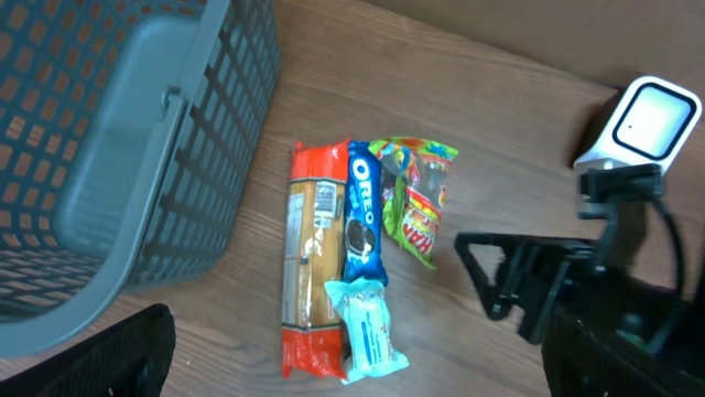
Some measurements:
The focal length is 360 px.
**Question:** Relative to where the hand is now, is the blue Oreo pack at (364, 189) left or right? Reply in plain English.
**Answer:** Going by the photo, right.

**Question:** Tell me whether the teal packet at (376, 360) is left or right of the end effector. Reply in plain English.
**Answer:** Easy: right.

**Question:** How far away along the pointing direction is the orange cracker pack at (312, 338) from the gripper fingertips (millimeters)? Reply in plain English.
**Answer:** Approximately 226 millimetres.

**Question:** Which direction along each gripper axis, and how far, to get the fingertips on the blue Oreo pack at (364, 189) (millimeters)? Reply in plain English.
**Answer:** The fingertips will meet the blue Oreo pack at (364, 189) after a gripper-frame move of 13 millimetres right, 121 millimetres down and 354 millimetres forward.

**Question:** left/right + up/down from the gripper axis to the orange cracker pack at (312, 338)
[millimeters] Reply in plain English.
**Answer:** 47 millimetres left and 250 millimetres down should do it.

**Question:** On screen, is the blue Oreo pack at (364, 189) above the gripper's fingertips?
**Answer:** Yes.

